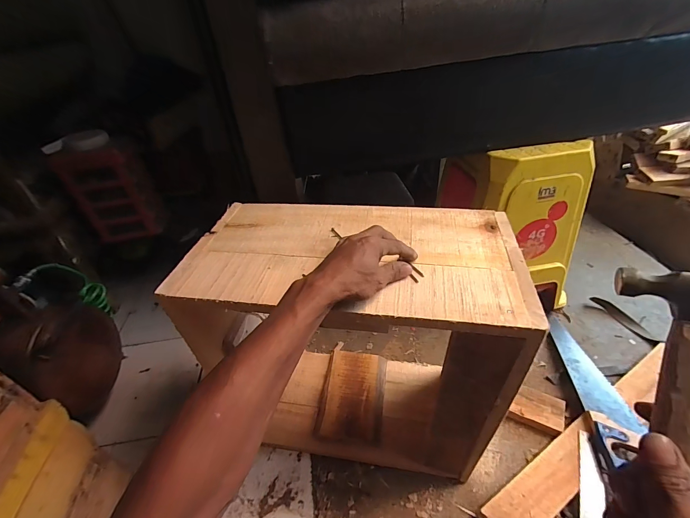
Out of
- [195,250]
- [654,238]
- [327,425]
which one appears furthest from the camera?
[654,238]

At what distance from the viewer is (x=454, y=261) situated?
0.445m

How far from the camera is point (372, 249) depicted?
1.264 ft

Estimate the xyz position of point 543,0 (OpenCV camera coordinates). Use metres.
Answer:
(0.348, -0.451, 0.570)

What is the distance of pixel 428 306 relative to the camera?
0.389 metres

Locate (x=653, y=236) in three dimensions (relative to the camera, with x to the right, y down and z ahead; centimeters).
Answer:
(114.4, -8.3, 120.6)

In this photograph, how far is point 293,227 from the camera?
0.540m

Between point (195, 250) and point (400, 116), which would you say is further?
point (400, 116)

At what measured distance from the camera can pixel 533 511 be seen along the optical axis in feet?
1.896

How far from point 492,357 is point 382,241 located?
0.636ft

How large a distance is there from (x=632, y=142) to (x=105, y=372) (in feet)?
5.910

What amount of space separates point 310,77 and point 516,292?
516 mm

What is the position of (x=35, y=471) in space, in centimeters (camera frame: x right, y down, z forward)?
(-45.2, 31.0, 47.5)

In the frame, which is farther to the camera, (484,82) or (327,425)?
(327,425)

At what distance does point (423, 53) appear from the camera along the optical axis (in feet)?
1.974

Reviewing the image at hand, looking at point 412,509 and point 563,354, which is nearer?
point 412,509

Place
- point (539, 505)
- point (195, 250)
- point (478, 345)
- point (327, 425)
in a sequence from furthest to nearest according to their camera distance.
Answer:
point (327, 425) → point (539, 505) → point (195, 250) → point (478, 345)

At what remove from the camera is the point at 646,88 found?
2.299 ft

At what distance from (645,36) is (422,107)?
0.455m

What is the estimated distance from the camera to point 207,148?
1175 mm

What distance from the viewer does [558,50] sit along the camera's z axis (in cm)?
64.1

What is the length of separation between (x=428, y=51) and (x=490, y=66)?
0.132m

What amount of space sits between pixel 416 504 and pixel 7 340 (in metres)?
0.843
